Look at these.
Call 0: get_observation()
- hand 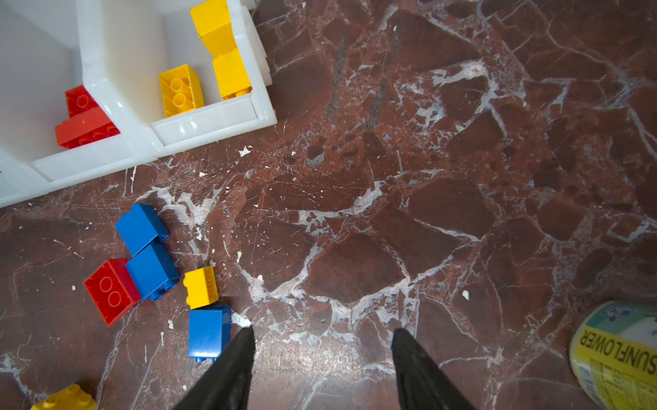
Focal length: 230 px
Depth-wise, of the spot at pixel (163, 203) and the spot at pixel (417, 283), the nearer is the spot at pixel (417, 283).
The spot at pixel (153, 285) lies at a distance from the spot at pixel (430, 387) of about 245 millimetres.
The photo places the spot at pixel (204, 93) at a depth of 251 millimetres.
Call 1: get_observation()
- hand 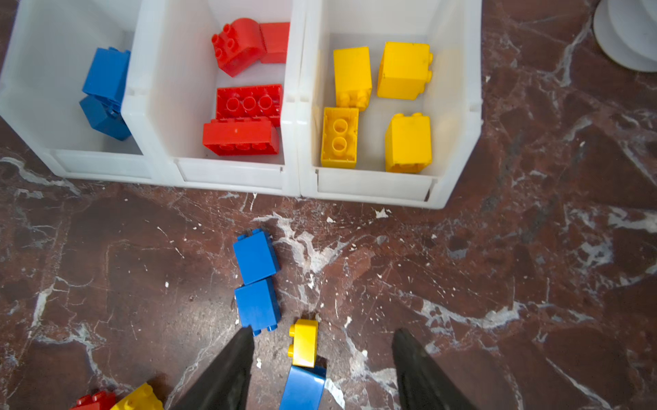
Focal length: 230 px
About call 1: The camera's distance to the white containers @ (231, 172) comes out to 198 millimetres.
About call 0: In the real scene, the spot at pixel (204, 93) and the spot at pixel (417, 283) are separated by 281 millimetres, point to point.
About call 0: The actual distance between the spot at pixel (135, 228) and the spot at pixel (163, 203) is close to 33 millimetres.
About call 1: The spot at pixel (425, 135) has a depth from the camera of 195 millimetres.
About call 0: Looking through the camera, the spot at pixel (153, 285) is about 218 millimetres away.
